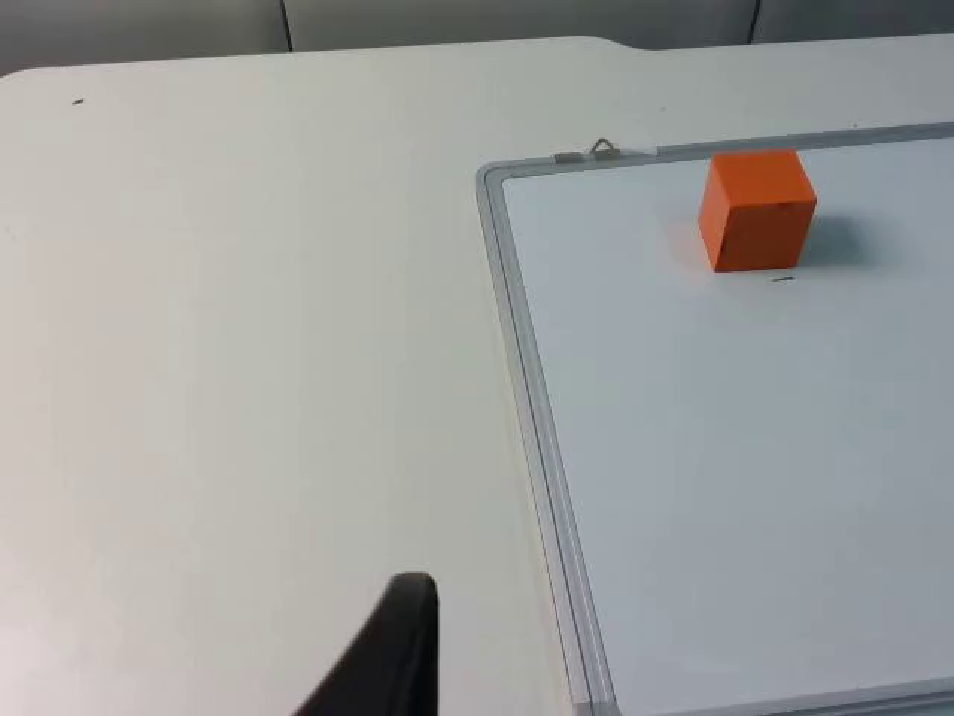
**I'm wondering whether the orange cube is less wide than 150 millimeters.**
yes

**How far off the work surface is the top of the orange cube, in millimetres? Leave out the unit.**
61

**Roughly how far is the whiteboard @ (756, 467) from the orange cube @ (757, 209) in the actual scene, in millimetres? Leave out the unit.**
149

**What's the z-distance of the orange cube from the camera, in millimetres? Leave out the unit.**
510

